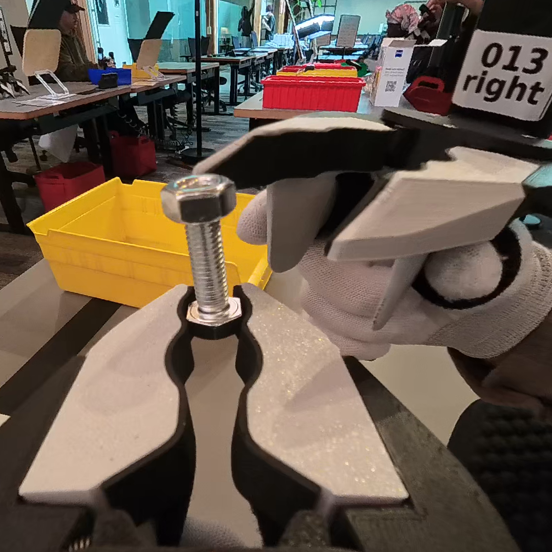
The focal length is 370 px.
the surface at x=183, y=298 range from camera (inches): 4.4
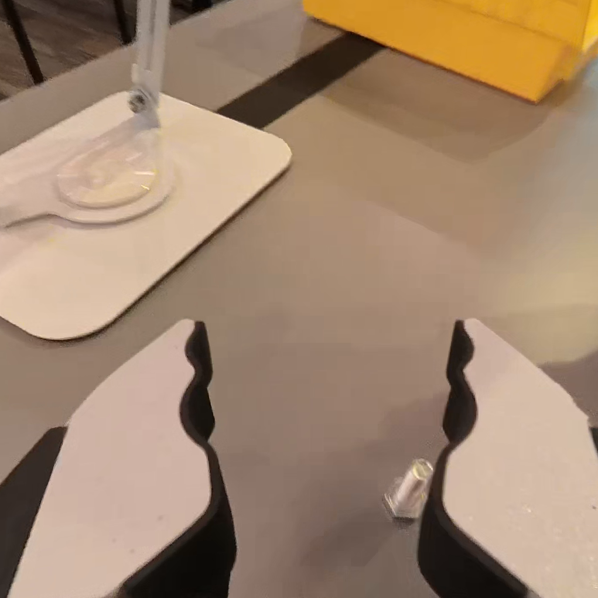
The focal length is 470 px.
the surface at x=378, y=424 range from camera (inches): 8.7
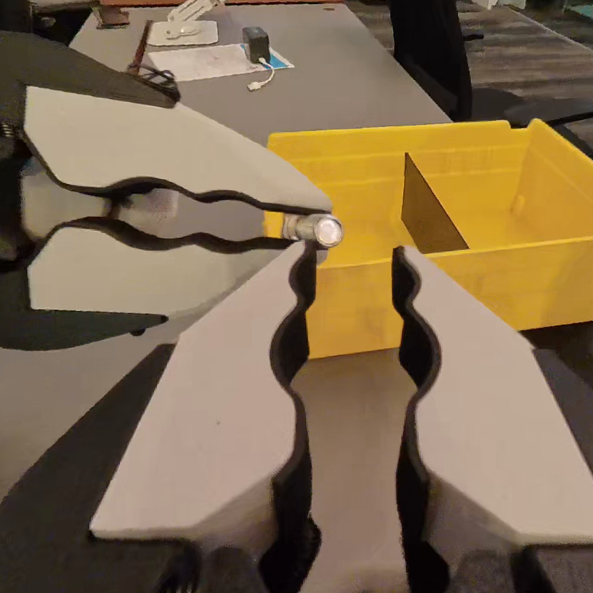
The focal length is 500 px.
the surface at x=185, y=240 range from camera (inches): 6.4
